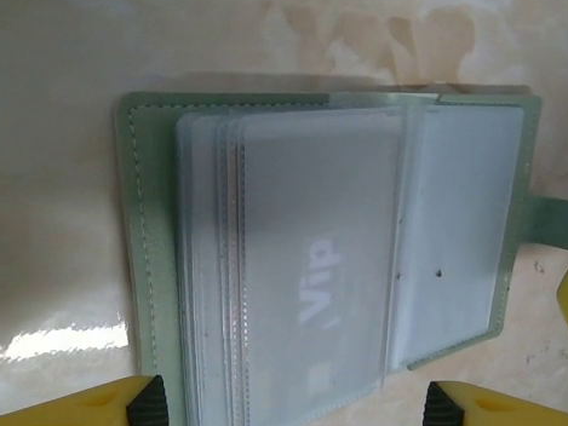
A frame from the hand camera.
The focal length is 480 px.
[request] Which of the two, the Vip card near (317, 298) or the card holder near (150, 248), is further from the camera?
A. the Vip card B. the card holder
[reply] A
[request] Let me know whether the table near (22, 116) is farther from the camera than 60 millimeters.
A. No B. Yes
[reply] B
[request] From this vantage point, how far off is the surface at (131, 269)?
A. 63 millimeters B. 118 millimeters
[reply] B
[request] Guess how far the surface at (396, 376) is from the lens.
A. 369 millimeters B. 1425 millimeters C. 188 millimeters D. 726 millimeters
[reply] C
